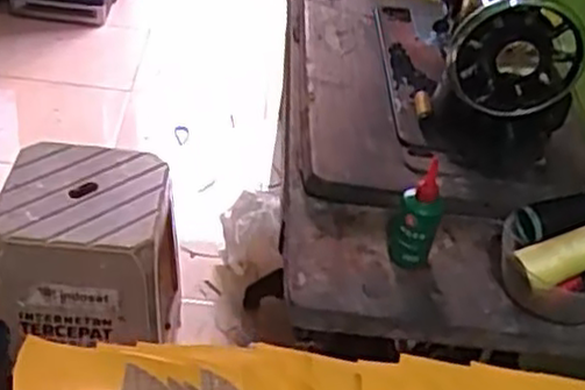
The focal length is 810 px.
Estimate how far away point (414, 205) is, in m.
0.788
